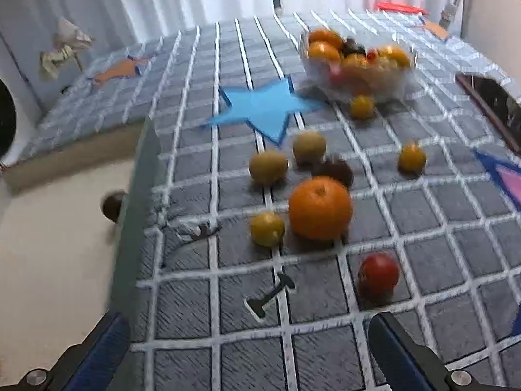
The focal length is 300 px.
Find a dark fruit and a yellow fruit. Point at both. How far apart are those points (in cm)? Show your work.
Dark fruit: at (333, 166), depth ≈ 18.8 cm
Yellow fruit: at (265, 226), depth ≈ 17.8 cm
Offset in the image plane ≈ 6.0 cm
Depth offset = 18.8 - 17.8 = 1.0 cm
Straight-line distance = √(offset in the image plane² + depth offset²) = √(6.0² + 1.0²) = 6.1 cm
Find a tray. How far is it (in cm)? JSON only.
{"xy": [41, 268], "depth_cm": 20.5}
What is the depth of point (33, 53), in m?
1.262
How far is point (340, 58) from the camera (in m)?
0.254
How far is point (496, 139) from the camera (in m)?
0.212
